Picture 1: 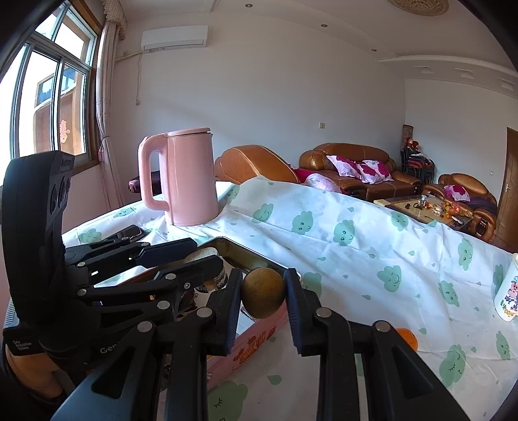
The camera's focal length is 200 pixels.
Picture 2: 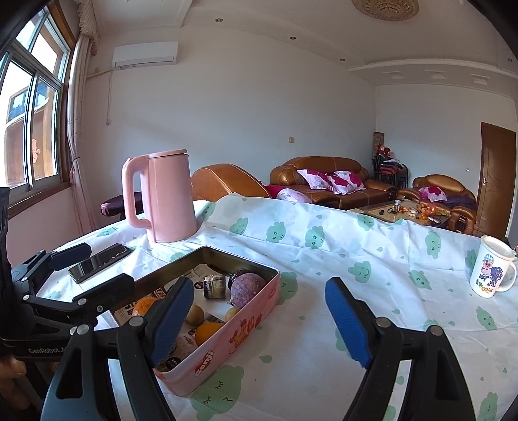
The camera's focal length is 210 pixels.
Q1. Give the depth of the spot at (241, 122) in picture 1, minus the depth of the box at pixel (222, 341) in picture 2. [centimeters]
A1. 207.0

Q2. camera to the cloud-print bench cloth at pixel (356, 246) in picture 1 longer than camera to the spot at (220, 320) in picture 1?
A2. Yep

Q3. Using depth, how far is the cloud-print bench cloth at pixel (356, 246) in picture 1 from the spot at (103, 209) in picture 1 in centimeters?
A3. 222.5

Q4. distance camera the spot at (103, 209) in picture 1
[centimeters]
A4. 159.7

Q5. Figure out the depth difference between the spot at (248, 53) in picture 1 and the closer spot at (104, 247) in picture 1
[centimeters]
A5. 173.1

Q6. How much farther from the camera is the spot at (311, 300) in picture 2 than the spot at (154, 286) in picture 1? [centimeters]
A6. 16.3

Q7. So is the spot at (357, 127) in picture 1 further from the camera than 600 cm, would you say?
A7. Nope

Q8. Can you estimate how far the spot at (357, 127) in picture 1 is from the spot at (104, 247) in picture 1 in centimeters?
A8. 362.5

